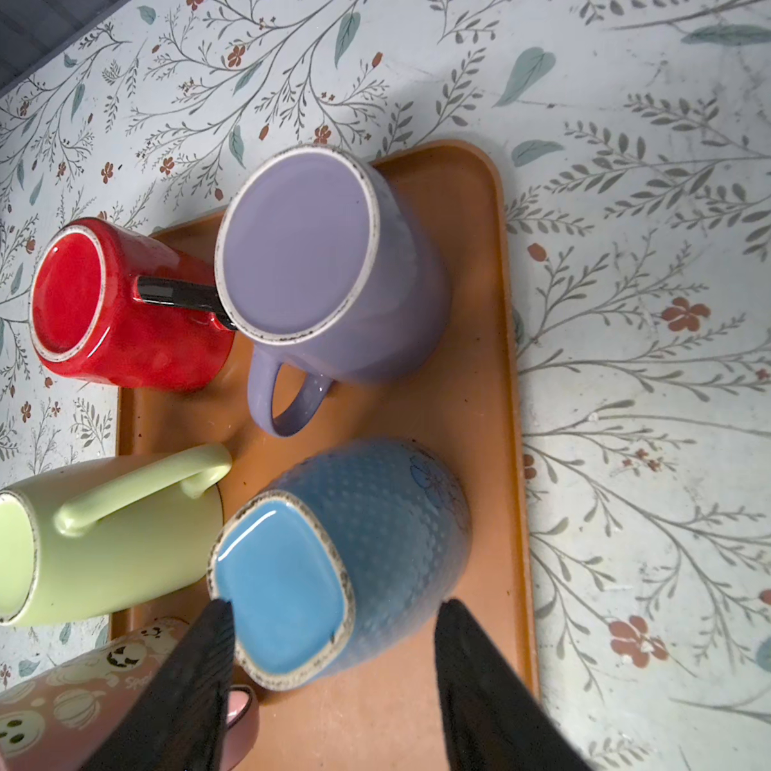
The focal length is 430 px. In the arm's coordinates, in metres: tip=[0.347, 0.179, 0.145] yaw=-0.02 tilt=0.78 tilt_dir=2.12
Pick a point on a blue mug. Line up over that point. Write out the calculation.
Blue mug: pixel (342, 552)
Going straight down, the gripper lands at: (400, 572)
Offset right in the image ≈ -0.010 m
Offset up in the image ≈ 0.008 m
Image right, in the arm's axes = (cos(yaw), sin(yaw)) = (cos(-0.02), sin(-0.02)) = (1.000, -0.020)
Image up, in the arm's axes = (-sin(yaw), cos(yaw)) = (0.020, 1.000)
Move = offset right · image right + offset up · image up = -0.010 · (1.000, -0.020) + 0.008 · (0.020, 1.000) = (-0.010, 0.008) m
Target = tip + move = (0.347, 0.179) + (-0.010, 0.008) = (0.337, 0.187) m
Distance to move = √((-0.010)² + 0.008²) = 0.013 m
Lined up before the move (within 0.02 m)? 0.013 < 0.02, so yes
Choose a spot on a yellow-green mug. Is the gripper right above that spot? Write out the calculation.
Yellow-green mug: pixel (94, 536)
Going straight down, the gripper lands at: (400, 572)
Offset right in the image ≈ -0.152 m
Offset up in the image ≈ -0.002 m
Image right, in the arm's axes = (cos(yaw), sin(yaw)) = (cos(-0.02), sin(-0.02)) = (1.000, -0.020)
Image up, in the arm's axes = (-sin(yaw), cos(yaw)) = (0.020, 1.000)
Move = offset right · image right + offset up · image up = -0.152 · (1.000, -0.020) + (-0.002) · (0.020, 1.000) = (-0.152, 0.001) m
Target = tip + move = (0.347, 0.179) + (-0.152, 0.001) = (0.195, 0.180) m
Distance to move = √((-0.152)² + 0.001²) = 0.152 m
Lined up (within 0.02 m)? 0.152 ≥ 0.02, so no
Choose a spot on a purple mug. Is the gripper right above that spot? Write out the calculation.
Purple mug: pixel (329, 266)
Going straight down, the gripper lands at: (400, 572)
Offset right in the image ≈ -0.022 m
Offset up in the image ≈ 0.097 m
Image right, in the arm's axes = (cos(yaw), sin(yaw)) = (cos(-0.02), sin(-0.02)) = (1.000, -0.020)
Image up, in the arm's axes = (-sin(yaw), cos(yaw)) = (0.020, 1.000)
Move = offset right · image right + offset up · image up = -0.022 · (1.000, -0.020) + 0.097 · (0.020, 1.000) = (-0.020, 0.097) m
Target = tip + move = (0.347, 0.179) + (-0.020, 0.097) = (0.327, 0.276) m
Distance to move = √((-0.020)² + 0.097²) = 0.099 m
Lined up (within 0.02 m)? 0.099 ≥ 0.02, so no
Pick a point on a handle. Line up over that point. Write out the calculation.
Handle: pixel (197, 467)
Going straight down, the gripper lands at: (400, 572)
Offset right in the image ≈ -0.124 m
Offset up in the image ≈ 0.028 m
Image right, in the arm's axes = (cos(yaw), sin(yaw)) = (cos(-0.02), sin(-0.02)) = (1.000, -0.020)
Image up, in the arm's axes = (-sin(yaw), cos(yaw)) = (0.020, 1.000)
Move = offset right · image right + offset up · image up = -0.124 · (1.000, -0.020) + 0.028 · (0.020, 1.000) = (-0.123, 0.030) m
Target = tip + move = (0.347, 0.179) + (-0.123, 0.030) = (0.224, 0.209) m
Distance to move = √((-0.123)² + 0.030²) = 0.127 m
Lined up before the move (within 0.02 m)? 0.127 ≥ 0.02, so no
